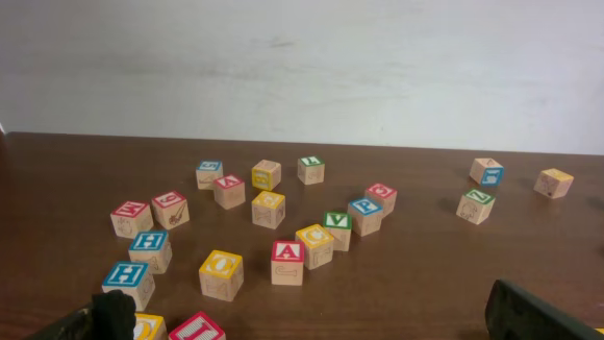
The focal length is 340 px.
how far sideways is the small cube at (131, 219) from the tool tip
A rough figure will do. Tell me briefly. About 181mm to the left, I think.
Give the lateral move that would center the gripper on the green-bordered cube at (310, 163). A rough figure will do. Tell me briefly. Best guess: 14mm to the right.
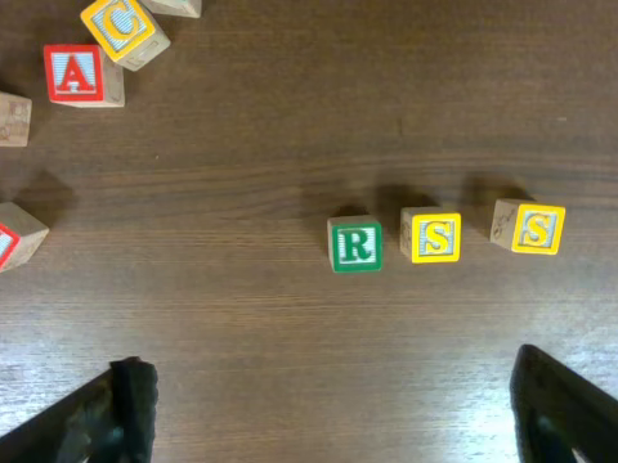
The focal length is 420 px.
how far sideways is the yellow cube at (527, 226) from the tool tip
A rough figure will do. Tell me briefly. About 129mm to the right, I think.
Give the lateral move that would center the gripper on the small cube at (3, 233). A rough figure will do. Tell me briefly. Best guess: 185mm to the left.
